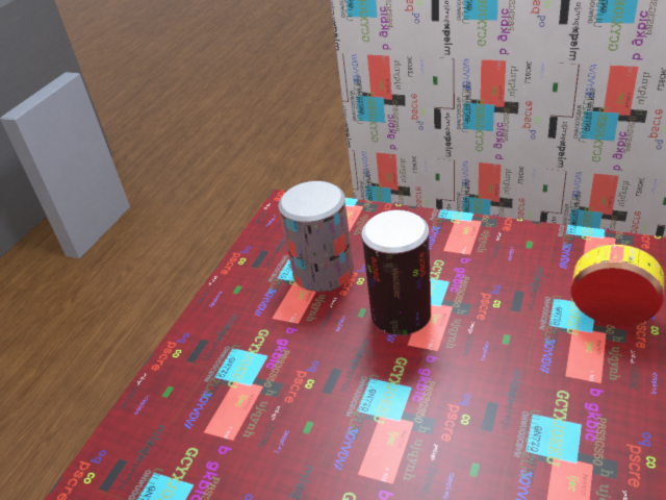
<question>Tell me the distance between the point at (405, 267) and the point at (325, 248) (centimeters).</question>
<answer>12.0 cm</answer>
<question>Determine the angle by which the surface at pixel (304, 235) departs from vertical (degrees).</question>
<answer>0°</answer>
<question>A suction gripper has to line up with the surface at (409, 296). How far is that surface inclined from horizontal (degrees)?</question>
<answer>90°</answer>
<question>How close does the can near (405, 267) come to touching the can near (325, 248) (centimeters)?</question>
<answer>5.0 cm</answer>
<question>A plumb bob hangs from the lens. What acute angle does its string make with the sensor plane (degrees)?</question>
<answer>39°</answer>
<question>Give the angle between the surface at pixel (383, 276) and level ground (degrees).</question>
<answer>90°</answer>
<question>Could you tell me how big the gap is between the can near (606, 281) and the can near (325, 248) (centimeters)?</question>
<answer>24.3 cm</answer>
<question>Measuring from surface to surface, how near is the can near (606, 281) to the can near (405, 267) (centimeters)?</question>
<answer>14.1 cm</answer>
